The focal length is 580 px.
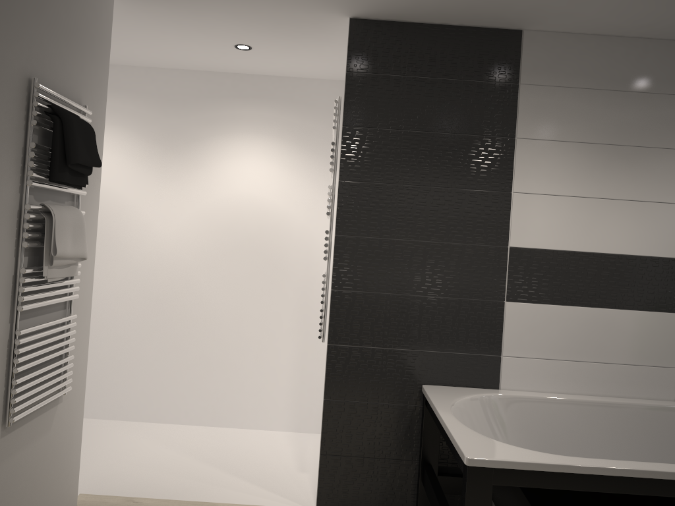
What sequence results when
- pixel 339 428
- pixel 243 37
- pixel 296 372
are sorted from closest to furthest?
pixel 339 428
pixel 243 37
pixel 296 372

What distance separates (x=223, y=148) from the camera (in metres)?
4.18

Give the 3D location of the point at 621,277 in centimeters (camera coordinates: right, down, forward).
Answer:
(145, 22, 299)

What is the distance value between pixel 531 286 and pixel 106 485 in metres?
2.47

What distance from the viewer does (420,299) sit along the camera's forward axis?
2.98 meters

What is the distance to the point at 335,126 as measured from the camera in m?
3.06

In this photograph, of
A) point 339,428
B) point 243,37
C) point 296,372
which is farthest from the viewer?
point 296,372

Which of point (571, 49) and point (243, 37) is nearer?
point (571, 49)

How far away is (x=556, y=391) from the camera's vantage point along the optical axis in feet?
9.78

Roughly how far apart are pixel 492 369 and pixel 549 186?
981mm

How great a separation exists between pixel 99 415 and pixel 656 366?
141 inches

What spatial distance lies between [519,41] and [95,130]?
2.15m

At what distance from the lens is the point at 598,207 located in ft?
9.83

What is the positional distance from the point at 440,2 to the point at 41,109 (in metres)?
1.80

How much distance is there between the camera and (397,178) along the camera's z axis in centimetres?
299

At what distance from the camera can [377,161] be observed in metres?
2.99

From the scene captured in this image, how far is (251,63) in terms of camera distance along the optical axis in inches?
155

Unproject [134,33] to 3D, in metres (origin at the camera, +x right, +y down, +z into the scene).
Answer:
(-1.21, -1.20, 3.48)

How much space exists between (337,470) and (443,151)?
172 centimetres

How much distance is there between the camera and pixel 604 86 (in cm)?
300

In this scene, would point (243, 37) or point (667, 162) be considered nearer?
point (667, 162)

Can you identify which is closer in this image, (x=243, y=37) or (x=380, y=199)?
(x=380, y=199)

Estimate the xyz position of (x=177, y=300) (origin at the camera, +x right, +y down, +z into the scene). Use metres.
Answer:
(-1.14, 0.47, 4.17)
